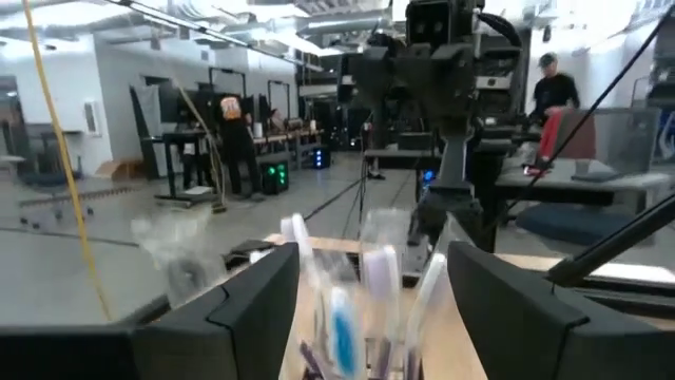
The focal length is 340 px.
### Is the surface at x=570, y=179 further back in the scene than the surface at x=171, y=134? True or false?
False

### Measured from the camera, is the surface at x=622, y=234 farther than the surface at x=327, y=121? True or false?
False

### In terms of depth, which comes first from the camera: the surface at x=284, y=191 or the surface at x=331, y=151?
surface at x=284, y=191

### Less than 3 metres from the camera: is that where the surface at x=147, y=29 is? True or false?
False

